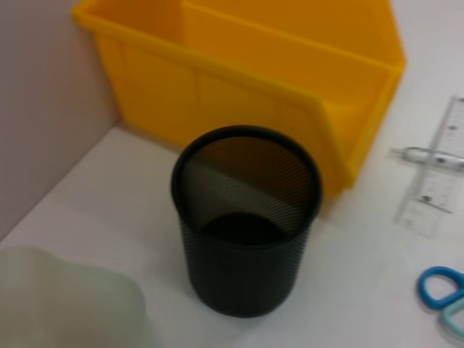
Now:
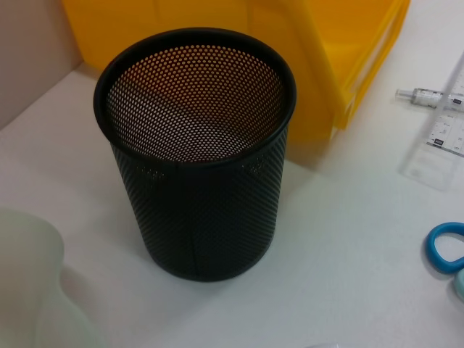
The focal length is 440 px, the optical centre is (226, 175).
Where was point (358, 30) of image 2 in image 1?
[359, 96]
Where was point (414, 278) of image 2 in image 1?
[409, 313]
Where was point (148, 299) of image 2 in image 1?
[199, 333]
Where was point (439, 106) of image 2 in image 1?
[427, 163]
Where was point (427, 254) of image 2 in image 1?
[419, 293]
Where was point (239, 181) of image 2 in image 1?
[283, 253]
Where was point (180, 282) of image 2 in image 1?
[223, 318]
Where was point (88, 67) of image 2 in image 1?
[129, 126]
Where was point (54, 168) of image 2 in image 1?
[109, 218]
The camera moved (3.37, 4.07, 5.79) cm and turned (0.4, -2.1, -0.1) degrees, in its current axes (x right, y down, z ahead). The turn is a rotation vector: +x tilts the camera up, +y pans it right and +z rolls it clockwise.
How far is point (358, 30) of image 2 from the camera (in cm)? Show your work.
In image 1: (359, 96)
Lens distortion: small
Without the rotation = (359, 96) rotated by (-0.4, 2.1, 0.1) degrees = (377, 98)
Shift in y = 98 − 30 = 68 px
Pixels from centre = 98 − 175 = -77 px
Depth = (focal length × move down − pixels from centre × move ahead) / shift = (440 × 4.07 − (-77) × 5.79) / 68 = (1790.8 − (-445.83)) / 68 = 2236.63 / 68 = 32.9 cm
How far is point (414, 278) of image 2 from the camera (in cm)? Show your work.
In image 1: (409, 313)
Lens distortion: small
Without the rotation = (409, 313) rotated by (-0.4, 2.1, 0.1) degrees = (428, 319)
Shift in y = 319 − 278 = 41 px
Pixels from centre = 319 − 175 = 144 px
Depth = (focal length × move down − pixels from centre × move ahead) / shift = (440 × 4.07 − 144 × 5.79) / 41 = (1790.8 − 833.76) / 41 = 957.04 / 41 = 23.3 cm
